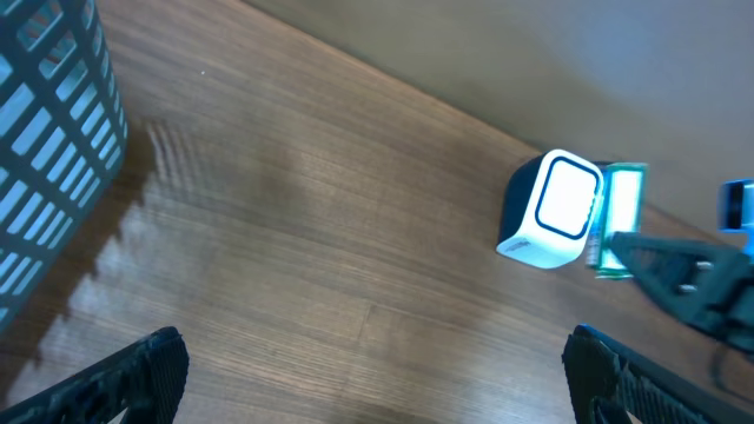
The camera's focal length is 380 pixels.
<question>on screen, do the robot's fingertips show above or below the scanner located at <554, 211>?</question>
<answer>The robot's fingertips appear below the scanner located at <554, 211> in the 2D image.</answer>
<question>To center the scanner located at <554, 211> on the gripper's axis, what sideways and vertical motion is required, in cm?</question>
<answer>The gripper should go 19.8 cm right and 11.4 cm down.</answer>
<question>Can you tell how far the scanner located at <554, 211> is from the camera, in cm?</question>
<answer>42.6 cm, roughly.</answer>
